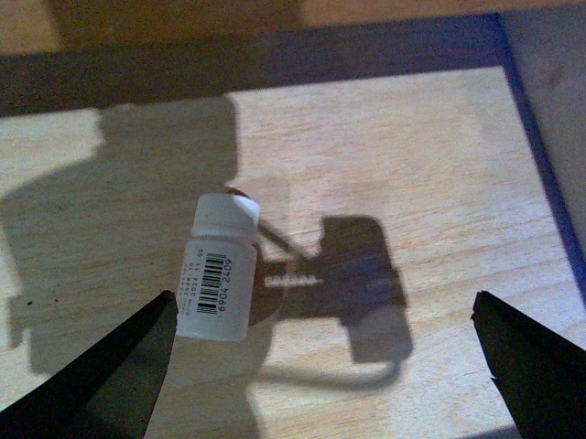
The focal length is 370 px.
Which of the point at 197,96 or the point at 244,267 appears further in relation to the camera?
the point at 197,96

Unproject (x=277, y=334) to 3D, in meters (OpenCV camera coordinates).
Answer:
(-0.007, 0.048, 0.159)

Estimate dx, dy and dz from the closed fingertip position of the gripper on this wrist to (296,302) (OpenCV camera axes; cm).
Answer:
(-0.7, 1.3, 6.3)

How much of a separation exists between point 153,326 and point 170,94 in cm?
13.5

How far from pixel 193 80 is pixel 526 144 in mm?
177

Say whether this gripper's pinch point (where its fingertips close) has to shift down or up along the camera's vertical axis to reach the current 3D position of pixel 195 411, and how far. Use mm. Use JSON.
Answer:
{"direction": "down", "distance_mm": 55}

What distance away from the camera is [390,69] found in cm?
19.6

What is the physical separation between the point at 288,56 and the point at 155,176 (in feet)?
0.308

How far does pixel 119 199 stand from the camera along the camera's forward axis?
0.167 m

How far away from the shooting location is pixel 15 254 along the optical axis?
158 mm

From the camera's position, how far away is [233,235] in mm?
141

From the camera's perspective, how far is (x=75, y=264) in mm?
159

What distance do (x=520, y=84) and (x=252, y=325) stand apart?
0.632ft

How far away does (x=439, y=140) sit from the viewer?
188mm

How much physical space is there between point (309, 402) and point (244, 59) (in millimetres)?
169

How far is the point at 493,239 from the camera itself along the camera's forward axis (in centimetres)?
17.7

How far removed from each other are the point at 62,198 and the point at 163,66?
82mm

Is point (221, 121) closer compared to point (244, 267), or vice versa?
point (244, 267)

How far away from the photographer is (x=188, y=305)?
132mm

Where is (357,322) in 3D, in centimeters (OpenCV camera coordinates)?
(2.9, 4.4, 16.3)

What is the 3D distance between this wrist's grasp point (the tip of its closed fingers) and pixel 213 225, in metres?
0.060

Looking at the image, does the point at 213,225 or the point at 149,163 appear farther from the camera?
the point at 149,163

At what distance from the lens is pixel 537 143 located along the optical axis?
0.192 metres

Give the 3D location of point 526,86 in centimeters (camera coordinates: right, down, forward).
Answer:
(12.7, -7.5, 19.6)

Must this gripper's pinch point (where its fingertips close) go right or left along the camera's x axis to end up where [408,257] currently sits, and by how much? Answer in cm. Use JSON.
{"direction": "right", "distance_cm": 4.7}
